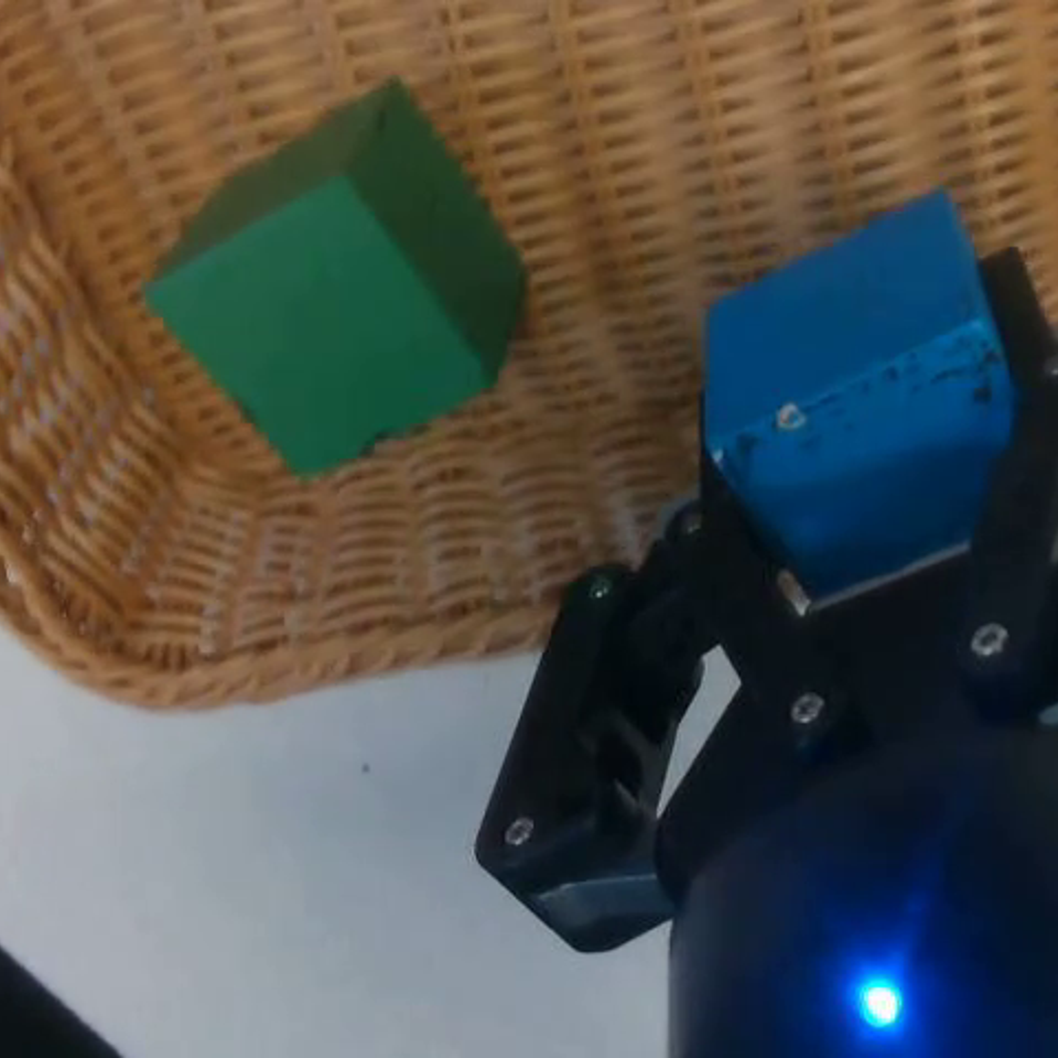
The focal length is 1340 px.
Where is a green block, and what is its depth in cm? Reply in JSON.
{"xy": [347, 281], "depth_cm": 25.6}
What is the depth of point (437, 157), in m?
0.283
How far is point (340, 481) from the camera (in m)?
0.343
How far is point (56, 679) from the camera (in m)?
0.414
